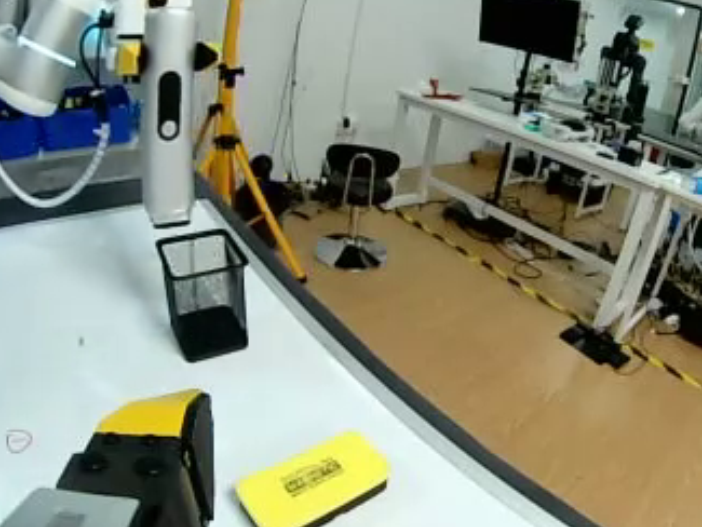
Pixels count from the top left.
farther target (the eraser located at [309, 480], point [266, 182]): point [266, 182]
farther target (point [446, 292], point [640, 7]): point [640, 7]
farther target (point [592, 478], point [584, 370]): point [584, 370]
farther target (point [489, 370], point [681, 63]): point [681, 63]
